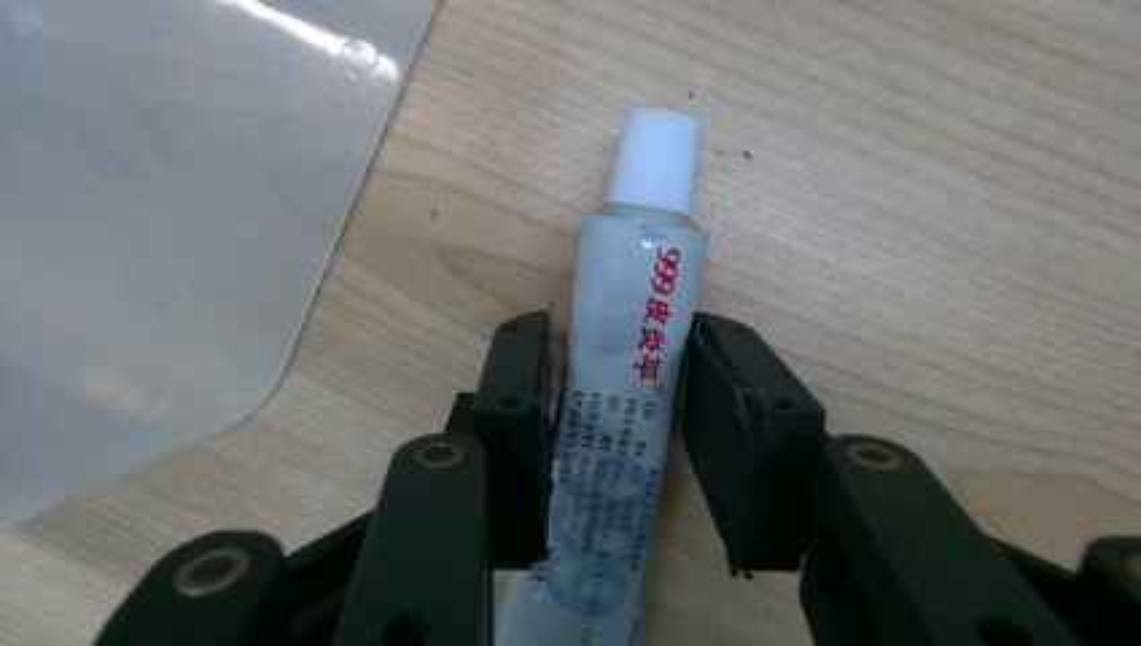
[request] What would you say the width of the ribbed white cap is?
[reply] 1.1 cm
